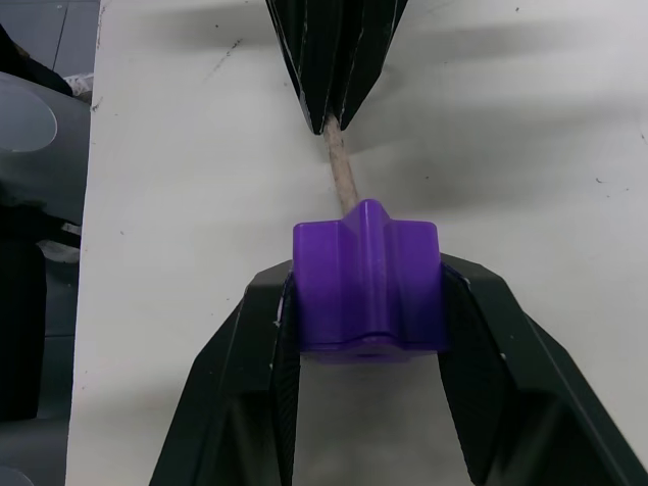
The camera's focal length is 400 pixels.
d(the purple block seen at (367, 288), the spot at (345, 427)) (cm): 3.9
d(the spot at (455, 191), the spot at (448, 122)) (cm): 2.4
d(the spot at (336, 459), the spot at (546, 263)) (cm): 7.6
